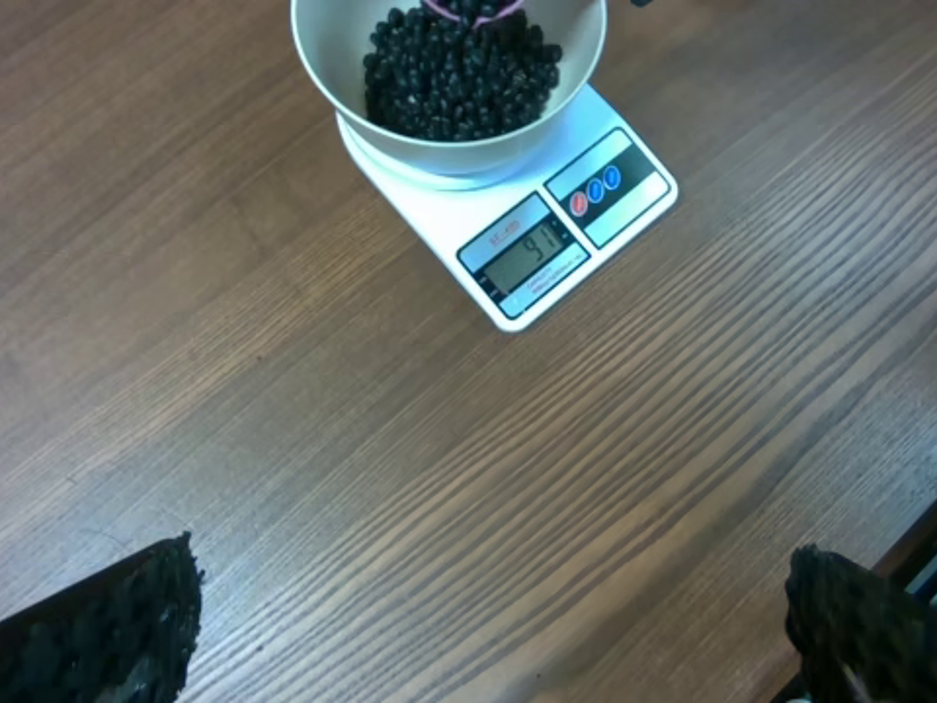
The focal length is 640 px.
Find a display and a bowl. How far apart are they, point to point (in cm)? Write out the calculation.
Display: pixel (537, 245), depth ~ 39.5 cm
Bowl: pixel (451, 157), depth ~ 33.9 cm
Offset across the image ~ 6.1 cm
Depth offset = 39.5 - 33.9 = 5.6 cm
Total distance = sqrt(offset across the image**2 + depth offset**2) = sqrt(6.1**2 + 5.6**2) = 8.3 cm
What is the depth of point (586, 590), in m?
0.374
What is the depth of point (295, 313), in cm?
39.9
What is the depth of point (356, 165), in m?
0.421
